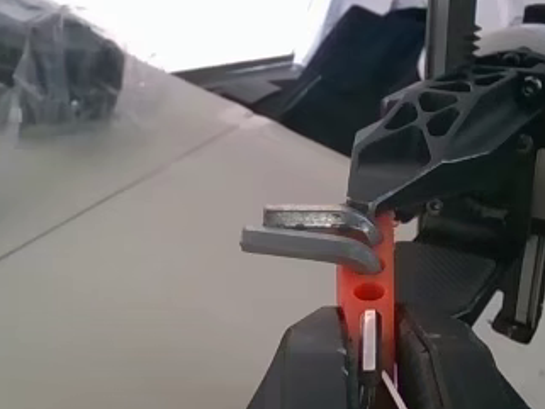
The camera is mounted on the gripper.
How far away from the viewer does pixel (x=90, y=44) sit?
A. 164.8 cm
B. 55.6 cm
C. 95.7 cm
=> B
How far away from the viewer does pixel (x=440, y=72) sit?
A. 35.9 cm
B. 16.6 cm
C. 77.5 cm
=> B
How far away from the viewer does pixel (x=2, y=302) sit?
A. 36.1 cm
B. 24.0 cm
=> A
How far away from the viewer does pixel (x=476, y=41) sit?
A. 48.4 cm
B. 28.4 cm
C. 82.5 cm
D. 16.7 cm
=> D
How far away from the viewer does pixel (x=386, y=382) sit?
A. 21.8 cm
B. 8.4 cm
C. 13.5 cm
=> B
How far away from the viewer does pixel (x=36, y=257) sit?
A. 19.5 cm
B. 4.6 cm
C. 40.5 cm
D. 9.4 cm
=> C
